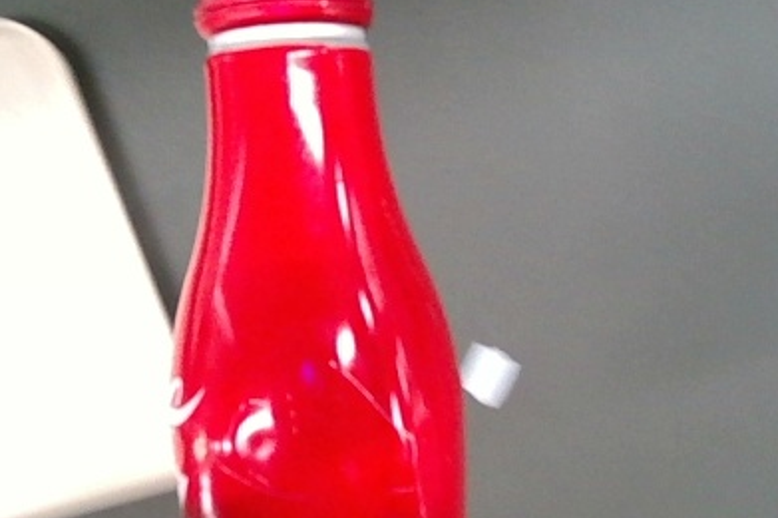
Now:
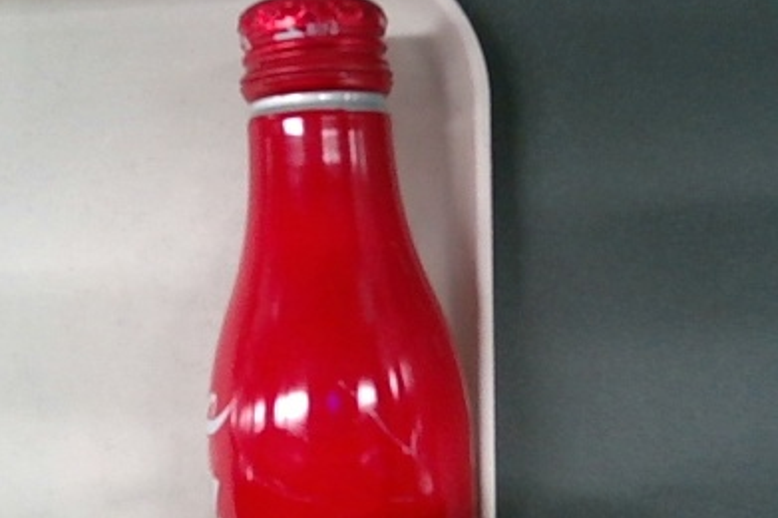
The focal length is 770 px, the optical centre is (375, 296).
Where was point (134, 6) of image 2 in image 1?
out of view
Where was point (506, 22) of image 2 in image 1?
[70, 32]
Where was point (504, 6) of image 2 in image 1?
[67, 25]
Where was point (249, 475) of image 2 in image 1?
moved
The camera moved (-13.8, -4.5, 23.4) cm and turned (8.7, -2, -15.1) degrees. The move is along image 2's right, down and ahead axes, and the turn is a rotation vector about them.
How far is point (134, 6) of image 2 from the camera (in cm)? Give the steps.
Match in image 1: out of view, so can't triangulate
Depth ≈ 18.0 cm
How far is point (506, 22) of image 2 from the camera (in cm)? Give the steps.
Match in image 1: (70, 32)
Lens distortion: small
With the camera's turn undone = (70, 32) rotated by (-8.7, 2, 15.1) degrees = (173, 96)
Parallax in x = 173 − 506 = -333 px
Pixels from centre = 173 − 375 = -202 px
Depth = (focal length × move right − pixels from centre × move ahead) ÷ parallax = (770 × (-13.8) − (-202) × 23.4) ÷ (-333) = (-10626 − (-4726.8)) ÷ (-333) = -5899.2 ÷ (-333) = 17.7 cm
